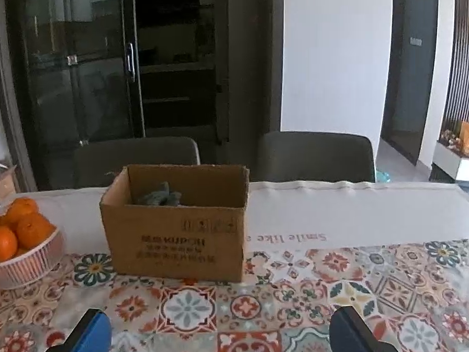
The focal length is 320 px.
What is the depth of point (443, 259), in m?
0.577
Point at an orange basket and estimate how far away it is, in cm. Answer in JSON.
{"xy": [35, 264], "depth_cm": 53.2}
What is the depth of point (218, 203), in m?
0.631
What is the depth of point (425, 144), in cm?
265.4
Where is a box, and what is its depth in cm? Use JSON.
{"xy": [194, 240], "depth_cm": 50.4}
